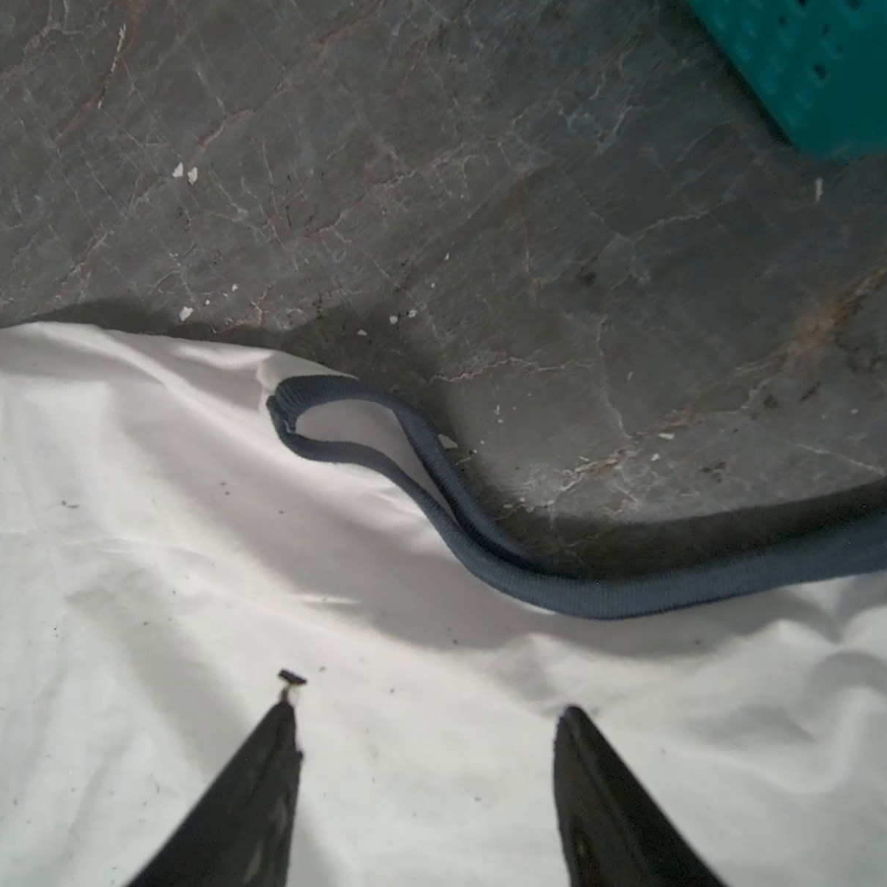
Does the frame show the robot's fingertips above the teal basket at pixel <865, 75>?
no
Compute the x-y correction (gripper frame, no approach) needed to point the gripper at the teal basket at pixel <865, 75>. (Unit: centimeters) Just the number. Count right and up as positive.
(8.5, 10.4)
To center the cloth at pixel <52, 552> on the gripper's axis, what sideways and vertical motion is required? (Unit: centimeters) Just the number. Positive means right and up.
(-18.1, -6.5)
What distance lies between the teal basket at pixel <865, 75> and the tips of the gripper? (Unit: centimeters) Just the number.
14.3
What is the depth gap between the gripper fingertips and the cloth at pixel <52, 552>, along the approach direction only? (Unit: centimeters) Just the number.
13.3
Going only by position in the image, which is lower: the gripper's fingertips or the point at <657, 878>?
the point at <657, 878>
